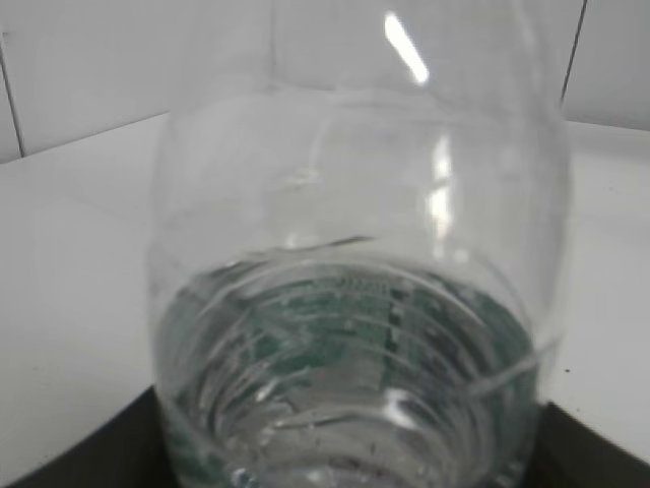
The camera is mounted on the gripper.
<question>Okay, the spot at pixel (18, 278) versus the spot at pixel (169, 173): which one's closer to the camera?</question>
<answer>the spot at pixel (18, 278)</answer>
<question>Okay, the spot at pixel (560, 290) versus the spot at pixel (577, 74): which one's closer to the camera?</question>
<answer>the spot at pixel (560, 290)</answer>
<question>Okay, the spot at pixel (344, 209) versus the spot at pixel (77, 139): which one's closer to the camera?</question>
<answer>the spot at pixel (344, 209)</answer>
<question>What's the camera depth reading for the spot at pixel (118, 371), in meters? Round it.</question>
<answer>0.20 meters</answer>
<question>In the actual world, the spot at pixel (18, 278) is how far from the spot at pixel (577, 74), in meters? Round it.</question>
<answer>0.64 meters</answer>
